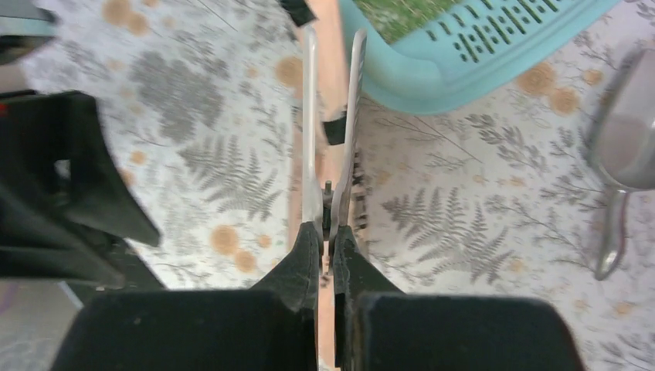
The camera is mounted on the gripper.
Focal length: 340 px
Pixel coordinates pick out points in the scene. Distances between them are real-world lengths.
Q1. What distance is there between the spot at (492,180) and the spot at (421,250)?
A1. Roughly 11.5 cm

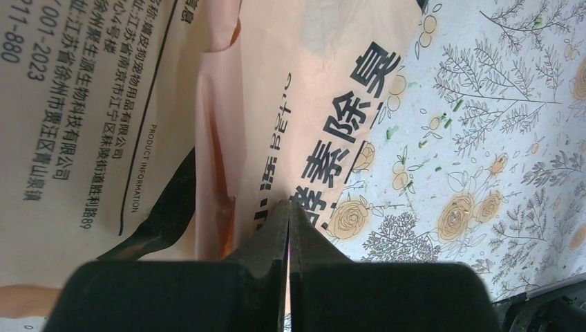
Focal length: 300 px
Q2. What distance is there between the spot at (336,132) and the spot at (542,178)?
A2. Roughly 24.5 cm

